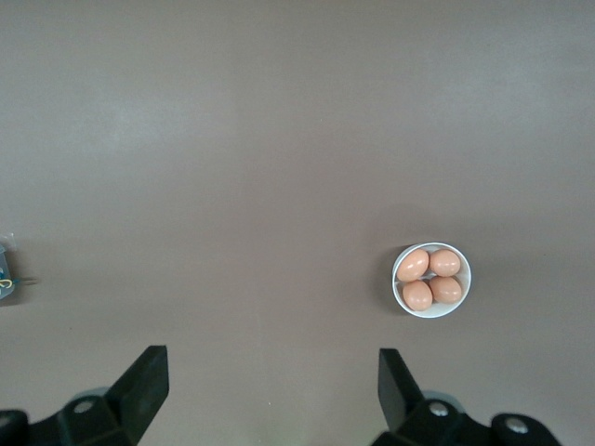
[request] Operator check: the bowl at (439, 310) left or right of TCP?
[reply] Right
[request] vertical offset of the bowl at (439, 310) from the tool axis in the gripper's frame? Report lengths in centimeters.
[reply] Down 11.6 centimeters
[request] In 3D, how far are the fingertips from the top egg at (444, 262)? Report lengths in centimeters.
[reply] 43.0 centimeters
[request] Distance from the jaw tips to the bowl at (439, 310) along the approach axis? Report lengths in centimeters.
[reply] 37.0 centimeters
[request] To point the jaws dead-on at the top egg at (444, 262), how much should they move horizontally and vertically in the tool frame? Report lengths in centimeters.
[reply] Right 22.9 centimeters / down 3.9 centimeters
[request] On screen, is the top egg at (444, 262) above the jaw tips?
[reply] Yes
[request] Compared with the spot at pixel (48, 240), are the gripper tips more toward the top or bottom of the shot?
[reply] Bottom
